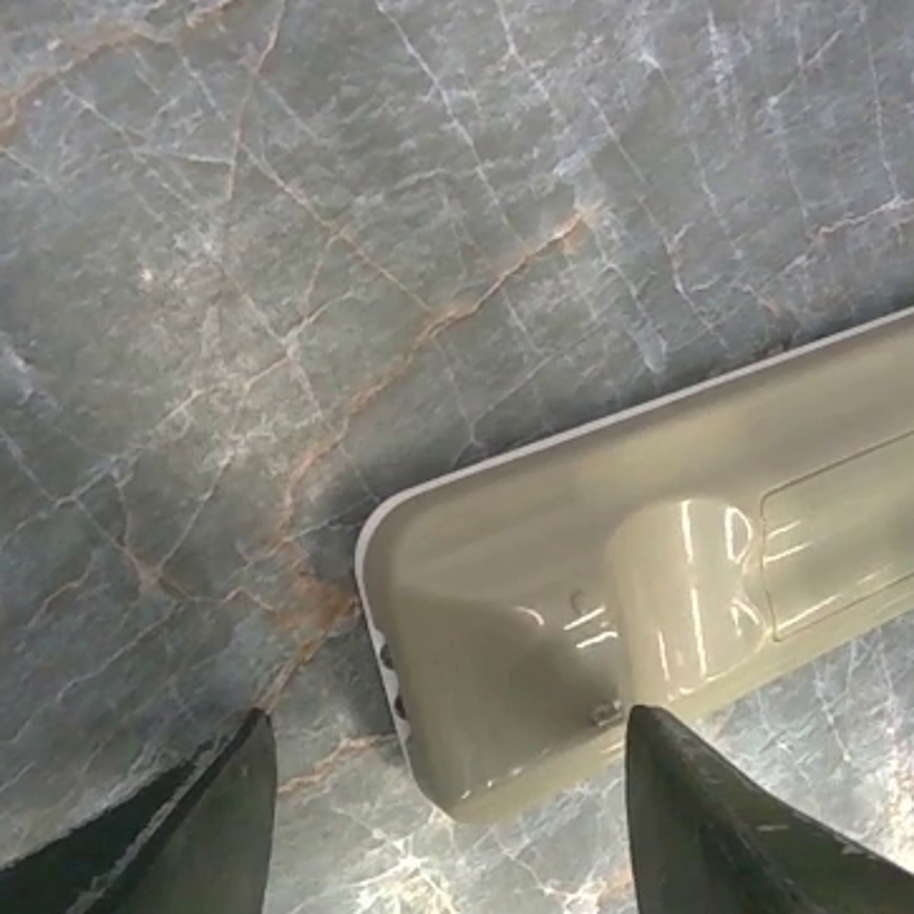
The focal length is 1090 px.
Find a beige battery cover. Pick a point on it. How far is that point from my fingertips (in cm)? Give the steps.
Where the fingertips would meet: at (443, 736), depth ≈ 14.9 cm
Beige battery cover: at (665, 552), depth ≈ 15.2 cm
Ahead = object depth − fingertip depth = 15.2 − 14.9 = 0.3 cm
Right of the fingertips ≈ 3.1 cm
Down from the fingertips ≈ -2.5 cm
Straight-line distance = √(ahead² + right² + down²) = √(0.3² + 3.1² + (-2.5)²) = 4.0 cm
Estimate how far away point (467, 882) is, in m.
0.178
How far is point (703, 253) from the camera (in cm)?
16.7
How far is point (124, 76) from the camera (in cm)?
12.3
